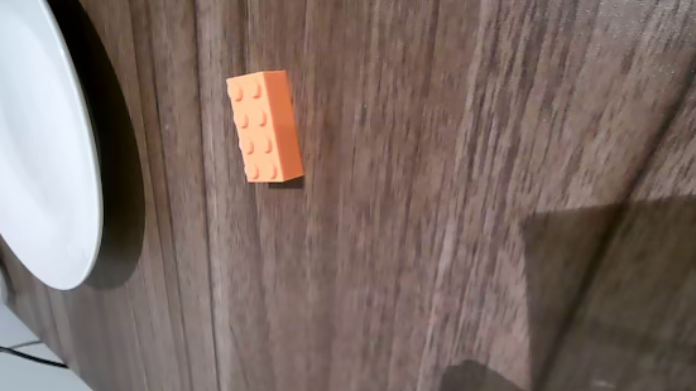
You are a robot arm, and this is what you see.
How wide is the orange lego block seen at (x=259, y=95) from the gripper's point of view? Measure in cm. Close to 1.8 cm.
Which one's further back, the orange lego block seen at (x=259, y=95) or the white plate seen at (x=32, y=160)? the white plate
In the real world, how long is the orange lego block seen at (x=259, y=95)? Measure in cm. 3.2 cm end to end.
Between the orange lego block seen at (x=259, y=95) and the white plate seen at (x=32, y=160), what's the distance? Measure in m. They're about 0.221 m apart.
